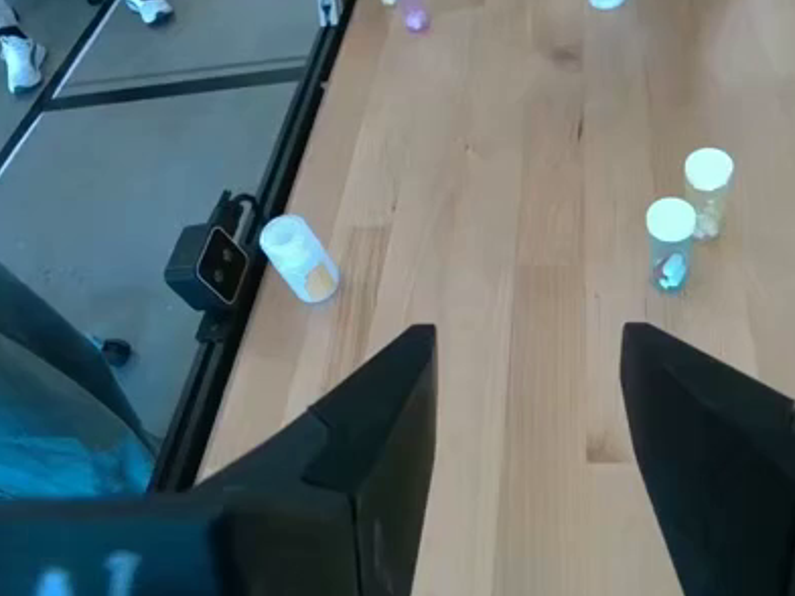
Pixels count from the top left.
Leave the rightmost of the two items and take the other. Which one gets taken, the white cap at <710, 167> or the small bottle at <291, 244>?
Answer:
the small bottle
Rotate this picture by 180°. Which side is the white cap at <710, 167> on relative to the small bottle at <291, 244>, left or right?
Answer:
left
